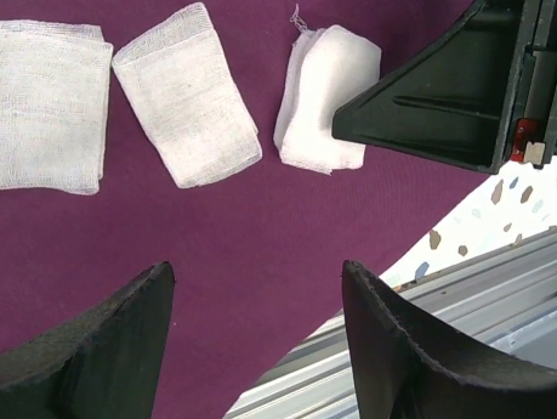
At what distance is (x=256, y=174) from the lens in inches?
9.82

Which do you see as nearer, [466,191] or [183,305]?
[183,305]

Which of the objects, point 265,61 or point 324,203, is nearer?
point 265,61

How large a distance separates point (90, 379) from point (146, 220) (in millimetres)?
152

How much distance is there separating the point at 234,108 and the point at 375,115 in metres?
0.068

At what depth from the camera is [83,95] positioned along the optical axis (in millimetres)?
192

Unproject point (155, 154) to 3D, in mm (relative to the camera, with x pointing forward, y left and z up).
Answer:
(219, 57, 25)

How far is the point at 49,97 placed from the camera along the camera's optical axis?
0.187 m

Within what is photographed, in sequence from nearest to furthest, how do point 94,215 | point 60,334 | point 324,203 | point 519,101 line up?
point 60,334 → point 519,101 → point 94,215 → point 324,203

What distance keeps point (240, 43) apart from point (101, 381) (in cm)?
17.0

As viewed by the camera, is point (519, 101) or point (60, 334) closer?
point (60, 334)

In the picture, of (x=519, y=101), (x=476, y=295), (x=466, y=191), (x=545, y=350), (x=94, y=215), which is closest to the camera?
(x=519, y=101)

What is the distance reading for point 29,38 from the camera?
175 millimetres

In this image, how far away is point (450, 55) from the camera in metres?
0.203

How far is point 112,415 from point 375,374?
0.178 ft

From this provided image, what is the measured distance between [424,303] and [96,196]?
0.879 feet

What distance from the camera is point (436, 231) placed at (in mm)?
345

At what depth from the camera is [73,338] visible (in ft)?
0.289

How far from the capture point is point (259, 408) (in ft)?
1.067

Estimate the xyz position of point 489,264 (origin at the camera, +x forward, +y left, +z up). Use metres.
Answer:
(0.398, -0.178, -0.046)

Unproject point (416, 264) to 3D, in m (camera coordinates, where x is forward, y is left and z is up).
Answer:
(0.348, -0.102, -0.040)

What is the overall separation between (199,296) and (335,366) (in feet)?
0.451

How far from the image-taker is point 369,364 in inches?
4.26
